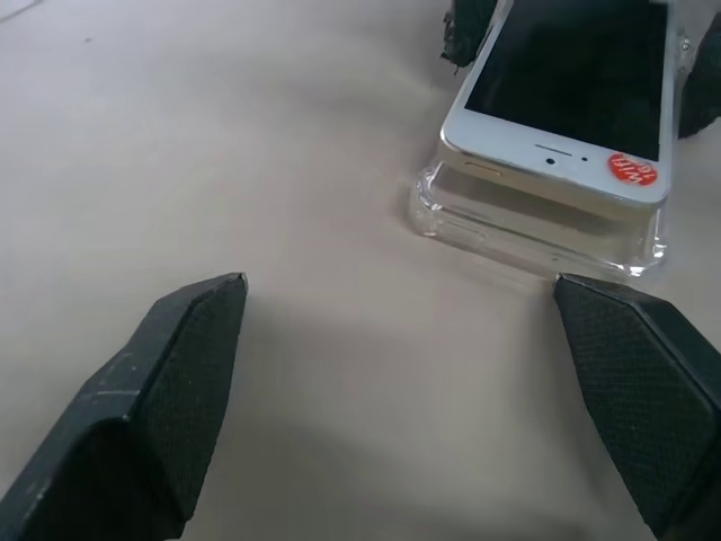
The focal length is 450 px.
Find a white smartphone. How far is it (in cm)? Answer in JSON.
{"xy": [561, 113], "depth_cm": 11.1}
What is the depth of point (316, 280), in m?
0.104
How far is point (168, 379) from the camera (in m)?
0.062
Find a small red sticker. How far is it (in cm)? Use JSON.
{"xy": [632, 171], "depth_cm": 10.1}
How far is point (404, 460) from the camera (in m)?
0.083
